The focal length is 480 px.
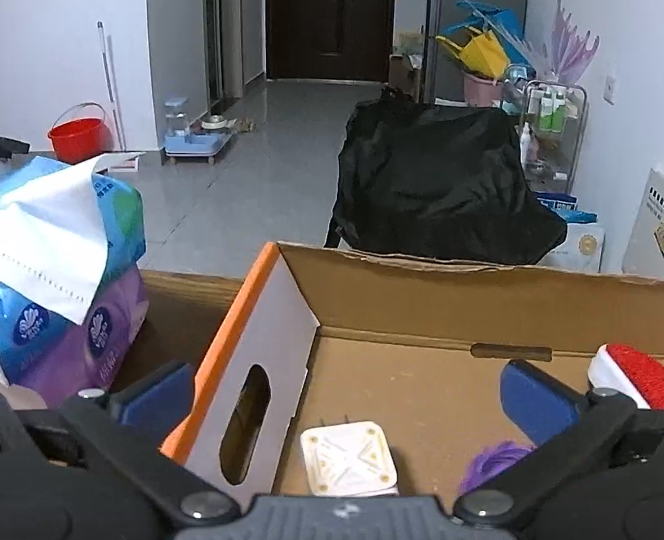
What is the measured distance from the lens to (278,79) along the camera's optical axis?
4.184 m

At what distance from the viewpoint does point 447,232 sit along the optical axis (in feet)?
4.072

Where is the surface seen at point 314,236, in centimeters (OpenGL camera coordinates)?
(-6.9, 13.4, -190.7)

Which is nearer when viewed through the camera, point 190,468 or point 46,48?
point 190,468

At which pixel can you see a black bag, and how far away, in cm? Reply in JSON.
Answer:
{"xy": [440, 190], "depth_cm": 127.8}

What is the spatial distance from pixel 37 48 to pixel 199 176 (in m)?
1.272

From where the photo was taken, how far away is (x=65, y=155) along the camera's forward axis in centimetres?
223.7

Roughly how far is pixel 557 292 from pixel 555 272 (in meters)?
0.016

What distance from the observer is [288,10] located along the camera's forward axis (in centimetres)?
389.9

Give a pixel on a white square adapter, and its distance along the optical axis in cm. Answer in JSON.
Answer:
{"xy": [348, 461], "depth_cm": 20.7}

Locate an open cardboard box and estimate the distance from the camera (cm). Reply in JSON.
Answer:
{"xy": [517, 294], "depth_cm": 28.6}

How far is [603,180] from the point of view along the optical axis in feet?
4.681

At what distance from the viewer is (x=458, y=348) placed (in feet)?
1.030

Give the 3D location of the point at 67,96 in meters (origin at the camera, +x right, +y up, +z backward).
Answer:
(-1.507, 0.956, -2.307)

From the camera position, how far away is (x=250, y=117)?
320.6 centimetres

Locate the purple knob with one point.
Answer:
[493,461]

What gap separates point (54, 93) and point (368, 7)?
9.158 feet

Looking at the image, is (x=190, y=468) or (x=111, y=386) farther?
(x=111, y=386)

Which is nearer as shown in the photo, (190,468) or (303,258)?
(190,468)

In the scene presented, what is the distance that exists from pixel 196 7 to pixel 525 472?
3239mm

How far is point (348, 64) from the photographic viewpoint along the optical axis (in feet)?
13.586
